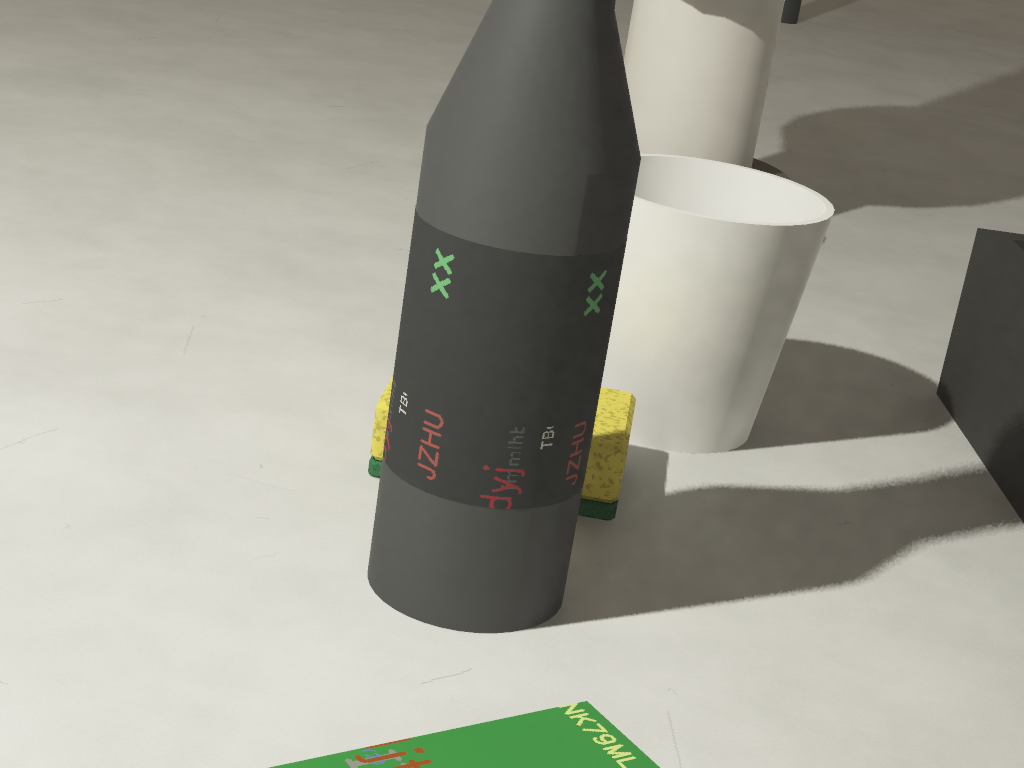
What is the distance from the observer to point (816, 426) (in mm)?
714

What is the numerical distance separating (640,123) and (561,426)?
0.446 metres

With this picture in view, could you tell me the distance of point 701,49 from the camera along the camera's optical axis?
895 mm

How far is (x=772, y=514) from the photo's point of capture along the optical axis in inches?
24.66

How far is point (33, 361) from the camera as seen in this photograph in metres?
0.657

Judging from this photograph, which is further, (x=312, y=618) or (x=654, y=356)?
(x=654, y=356)

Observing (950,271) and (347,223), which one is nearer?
(347,223)

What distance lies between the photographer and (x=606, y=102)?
474 millimetres

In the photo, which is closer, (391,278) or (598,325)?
(598,325)

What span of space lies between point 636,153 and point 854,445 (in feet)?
0.823

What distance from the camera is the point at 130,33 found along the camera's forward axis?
1231 millimetres

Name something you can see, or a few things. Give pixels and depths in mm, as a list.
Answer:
- cup [708,297]: 636 mm

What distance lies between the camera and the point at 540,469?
501mm

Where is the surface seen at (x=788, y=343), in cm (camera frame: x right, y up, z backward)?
(12.5, 1.8, -80.8)

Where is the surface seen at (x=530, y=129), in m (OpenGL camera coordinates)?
(0.005, 0.066, -0.467)

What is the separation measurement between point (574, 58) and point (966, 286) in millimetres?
336

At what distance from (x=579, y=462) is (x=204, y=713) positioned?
12.9 cm

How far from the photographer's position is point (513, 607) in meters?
0.516
